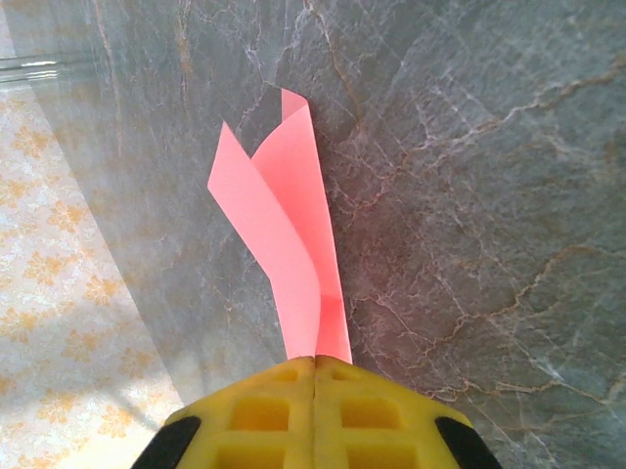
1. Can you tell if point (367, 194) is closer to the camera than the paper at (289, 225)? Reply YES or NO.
YES
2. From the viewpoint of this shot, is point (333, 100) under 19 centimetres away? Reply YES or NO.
YES
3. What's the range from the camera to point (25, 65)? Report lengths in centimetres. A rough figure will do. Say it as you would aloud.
fifty-six centimetres
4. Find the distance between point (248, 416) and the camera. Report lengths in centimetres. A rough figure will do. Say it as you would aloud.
seven centimetres
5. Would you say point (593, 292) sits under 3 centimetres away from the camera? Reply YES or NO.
NO
